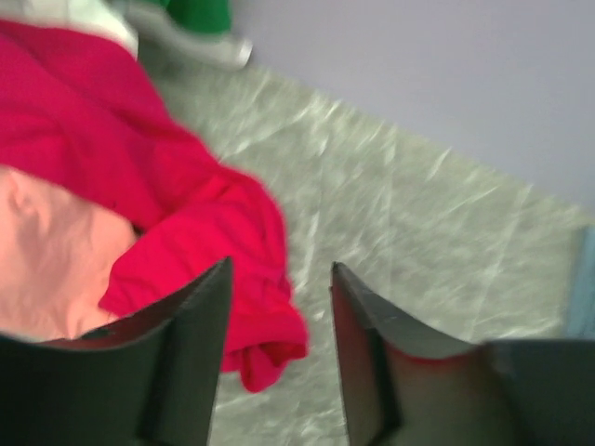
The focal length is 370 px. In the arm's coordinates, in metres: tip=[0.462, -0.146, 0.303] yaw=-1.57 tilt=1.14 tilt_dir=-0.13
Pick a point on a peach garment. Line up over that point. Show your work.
Peach garment: at (62, 242)
Where the gripper would land: (219, 297)
Offset right in the picture ≈ -0.148 m
Offset up in the picture ≈ 0.040 m
Picture right, in the arm's axes = (cos(yaw), sin(yaw)) = (cos(-1.57), sin(-1.57)) = (0.001, -1.000)
Picture up, in the arm's axes = (-sin(yaw), cos(yaw)) = (1.000, 0.001)
Move = offset right · picture right + offset up · picture up = -0.148 · (0.001, -1.000) + 0.040 · (1.000, 0.001) = (0.040, 0.148) m
New position = tip + move = (0.462, -0.146) + (0.040, 0.148) = (0.502, 0.002) m
Distance to move = √(0.040² + 0.148²) = 0.153 m
Lined up already (within 0.02 m)? 0.153 ≥ 0.02, so no
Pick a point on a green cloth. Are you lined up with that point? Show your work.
Green cloth: at (197, 16)
Where the gripper would land: (219, 297)
Offset right in the picture ≈ -0.051 m
Offset up in the picture ≈ 0.283 m
Picture right, in the arm's axes = (cos(yaw), sin(yaw)) = (cos(-1.57), sin(-1.57)) = (0.001, -1.000)
Picture up, in the arm's axes = (-sin(yaw), cos(yaw)) = (1.000, 0.001)
Move = offset right · picture right + offset up · picture up = -0.051 · (0.001, -1.000) + 0.283 · (1.000, 0.001) = (0.283, 0.051) m
New position = tip + move = (0.462, -0.146) + (0.283, 0.051) = (0.745, -0.095) m
Distance to move = √(0.283² + 0.051²) = 0.288 m
Lined up (within 0.02 m)? 0.288 ≥ 0.02, so no
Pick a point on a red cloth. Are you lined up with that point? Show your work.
Red cloth: at (87, 125)
Where the gripper would land: (219, 297)
Offset right in the picture ≈ -0.130 m
Offset up in the picture ≈ 0.133 m
Picture right, in the arm's axes = (cos(yaw), sin(yaw)) = (cos(-1.57), sin(-1.57)) = (0.001, -1.000)
Picture up, in the arm's axes = (-sin(yaw), cos(yaw)) = (1.000, 0.001)
Move = offset right · picture right + offset up · picture up = -0.130 · (0.001, -1.000) + 0.133 · (1.000, 0.001) = (0.133, 0.130) m
New position = tip + move = (0.462, -0.146) + (0.133, 0.130) = (0.595, -0.016) m
Distance to move = √(0.133² + 0.130²) = 0.186 m
Lined up (within 0.02 m)? 0.186 ≥ 0.02, so no
